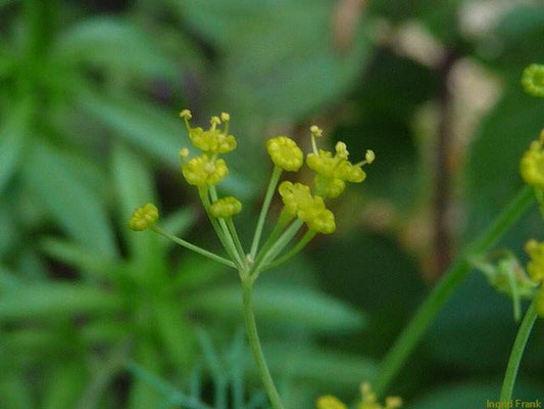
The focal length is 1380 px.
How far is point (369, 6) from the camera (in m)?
0.16
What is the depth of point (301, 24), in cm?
16.1
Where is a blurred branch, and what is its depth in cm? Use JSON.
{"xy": [443, 170], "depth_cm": 17.3}
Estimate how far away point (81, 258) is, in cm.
12.4
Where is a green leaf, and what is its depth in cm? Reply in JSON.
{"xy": [148, 129], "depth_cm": 13.6}
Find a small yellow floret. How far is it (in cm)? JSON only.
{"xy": [334, 171], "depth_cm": 8.1}
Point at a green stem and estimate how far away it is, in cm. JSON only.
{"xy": [448, 288], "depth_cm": 9.2}
